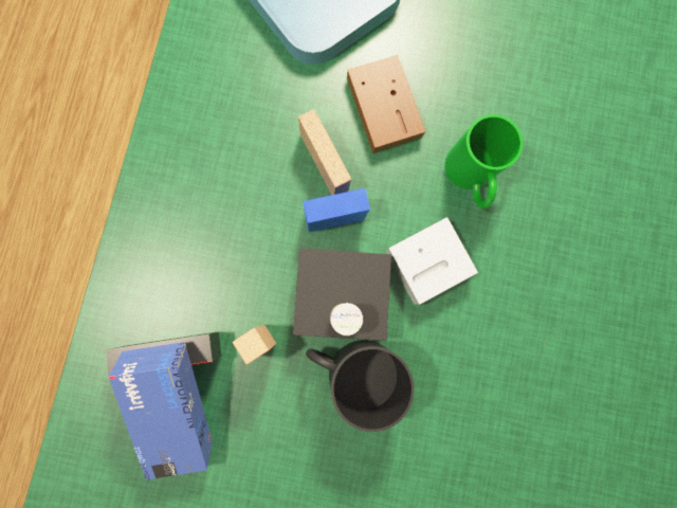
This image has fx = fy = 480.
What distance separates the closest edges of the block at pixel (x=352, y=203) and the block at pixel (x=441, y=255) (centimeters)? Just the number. 5.1
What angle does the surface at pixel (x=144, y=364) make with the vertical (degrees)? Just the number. 29
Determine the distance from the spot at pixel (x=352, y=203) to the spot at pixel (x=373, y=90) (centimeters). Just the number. 17.4
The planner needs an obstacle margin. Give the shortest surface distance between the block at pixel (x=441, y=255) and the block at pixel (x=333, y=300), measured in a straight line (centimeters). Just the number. 0.6
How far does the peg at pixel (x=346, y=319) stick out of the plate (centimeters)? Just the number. 5.2
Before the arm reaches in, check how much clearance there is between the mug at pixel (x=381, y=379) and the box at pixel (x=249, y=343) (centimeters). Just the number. 4.1
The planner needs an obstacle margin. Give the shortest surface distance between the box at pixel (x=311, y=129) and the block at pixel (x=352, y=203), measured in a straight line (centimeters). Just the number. 1.1
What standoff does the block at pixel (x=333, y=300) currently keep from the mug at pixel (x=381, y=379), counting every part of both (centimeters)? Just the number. 0.4
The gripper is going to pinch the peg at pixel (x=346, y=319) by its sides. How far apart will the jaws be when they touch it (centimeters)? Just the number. 3.4
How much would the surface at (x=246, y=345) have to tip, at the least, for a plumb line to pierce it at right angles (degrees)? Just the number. 0
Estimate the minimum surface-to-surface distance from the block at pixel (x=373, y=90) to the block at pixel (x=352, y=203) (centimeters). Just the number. 6.9
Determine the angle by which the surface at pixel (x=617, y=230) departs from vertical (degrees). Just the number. 90
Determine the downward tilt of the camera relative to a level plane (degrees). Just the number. 83
